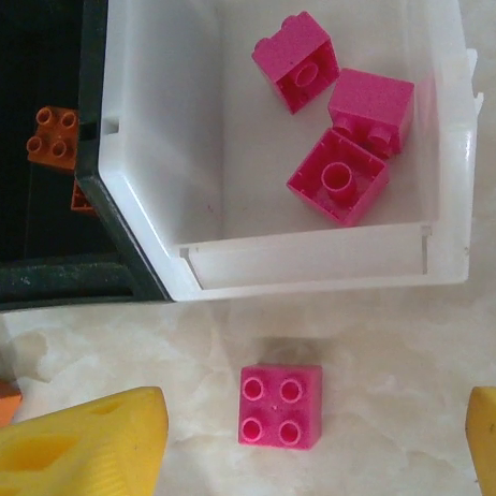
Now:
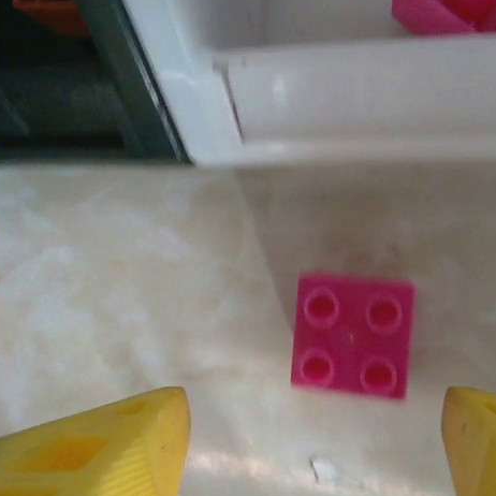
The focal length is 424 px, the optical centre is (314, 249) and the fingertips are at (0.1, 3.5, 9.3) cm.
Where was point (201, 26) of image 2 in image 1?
[172, 231]
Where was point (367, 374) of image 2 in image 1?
[282, 432]
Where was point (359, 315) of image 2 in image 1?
[276, 392]
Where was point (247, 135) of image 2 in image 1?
[204, 286]
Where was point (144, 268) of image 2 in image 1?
[147, 367]
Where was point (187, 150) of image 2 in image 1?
[170, 295]
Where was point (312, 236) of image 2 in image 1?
[256, 340]
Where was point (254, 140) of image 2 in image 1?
[210, 288]
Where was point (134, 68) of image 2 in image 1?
[134, 250]
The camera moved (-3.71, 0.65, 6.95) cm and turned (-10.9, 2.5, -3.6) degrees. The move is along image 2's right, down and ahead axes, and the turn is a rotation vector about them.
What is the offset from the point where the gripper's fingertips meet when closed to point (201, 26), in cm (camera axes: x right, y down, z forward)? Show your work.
Same point in image 1: (172, 231)
Lens distortion: small
Corrected for the turn = (172, 231) rotated by (10.9, -2.5, 3.6) degrees = (151, 138)
Disparity in y = 138 - 26 = 112 px
Pixels from centre = 138 - 249 = -111 px
Depth = (focal length * move down - pixels from centre * move ahead) / disparity = (424 * 0.65 - (-111) * 6.95) / 112 = (275.6 - (-771.45)) / 112 = 1047.05 / 112 = 9.3 cm
Right of the camera = (x - centre x) * depth / focal length = (201 - 314) * 9.3 / 424 = -2.5 cm
Down from the camera = (y - centre y) * depth / focal length = (26 - 249) * 9.3 / 424 = -4.9 cm
Offset = (right, down, depth) - fingertips = (-2.5, -4.9, 9.3) - (0.1, 3.5, 9.3) = (-2.6, -8.4, 0.0) cm
If I closed now, would that point be between the fingertips? no
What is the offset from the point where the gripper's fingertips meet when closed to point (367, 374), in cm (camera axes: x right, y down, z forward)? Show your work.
Same point in image 1: (282, 432)
Lens distortion: small
Corrected for the turn = (282, 432) rotated by (10.9, -2.5, 3.6) degrees = (257, 340)
Disparity in x = 257 - 367 = -110 px
Pixels from centre = 257 - 314 = -57 px
Depth = (focal length * move right - pixels from centre * move ahead) / disparity = (424 * (-3.71) - (-57) * 6.95) / (-110) = (-1573.04 - (-396.15)) / (-110) = -1176.89 / (-110) = 10.7 cm
Right of the camera = (x - centre x) * depth / focal length = (367 - 314) * 10.7 / 424 = 1.3 cm
Down from the camera = (y - centre y) * depth / focal length = (374 - 249) * 10.7 / 424 = 3.2 cm
Offset = (right, down, depth) - fingertips = (1.3, 3.2, 10.7) - (0.1, 3.5, 9.3) = (1.2, -0.3, 1.4) cm
If I closed now, would that point be between the fingertips? maybe
